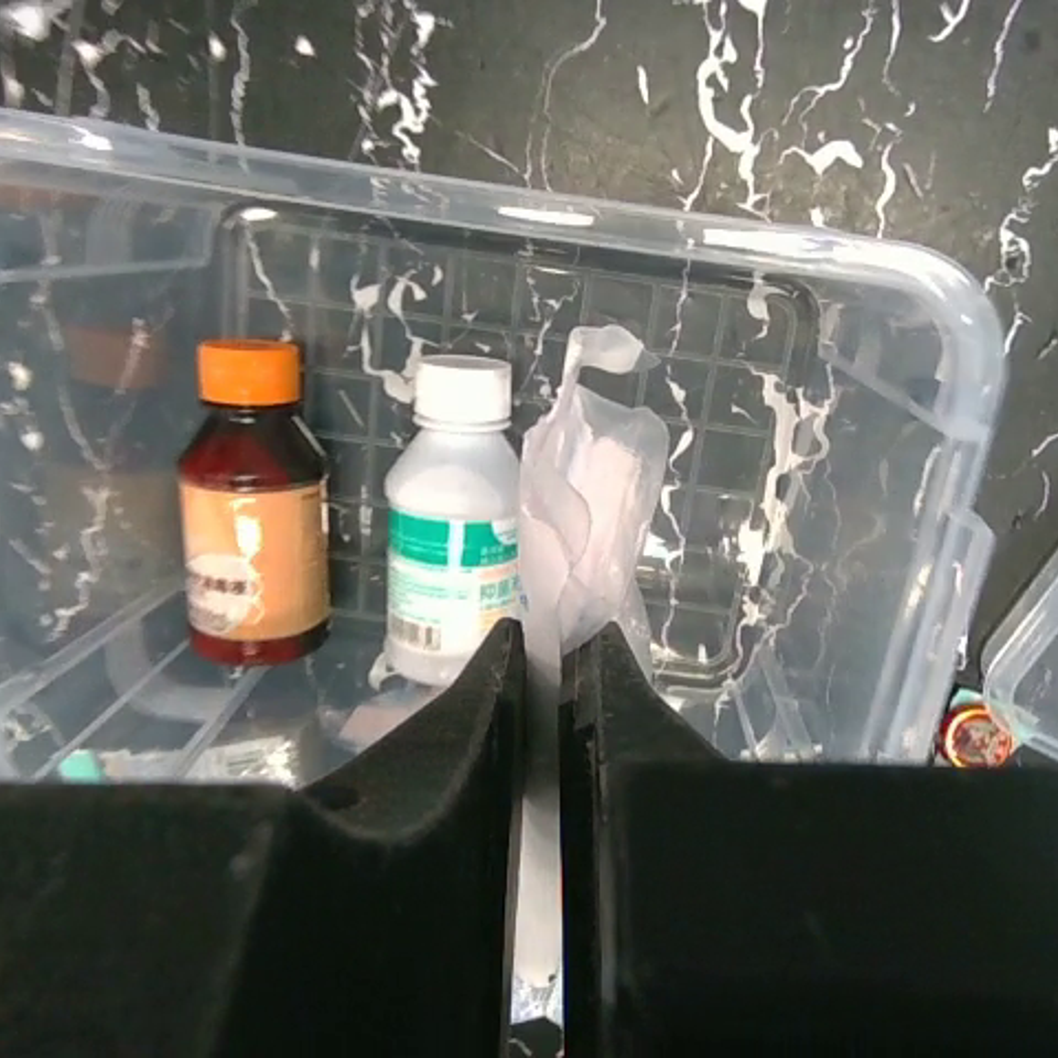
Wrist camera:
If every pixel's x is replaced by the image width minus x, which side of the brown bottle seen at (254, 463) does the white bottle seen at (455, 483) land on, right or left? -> left
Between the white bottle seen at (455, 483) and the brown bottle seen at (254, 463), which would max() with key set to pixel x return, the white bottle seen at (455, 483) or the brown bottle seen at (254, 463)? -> the white bottle
